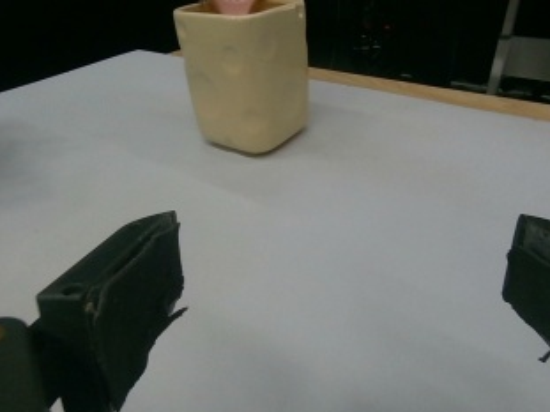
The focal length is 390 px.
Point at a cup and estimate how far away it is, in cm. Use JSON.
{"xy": [243, 48], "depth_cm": 26.9}
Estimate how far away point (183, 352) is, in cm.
18.2
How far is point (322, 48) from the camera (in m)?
1.64
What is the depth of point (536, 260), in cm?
8.2
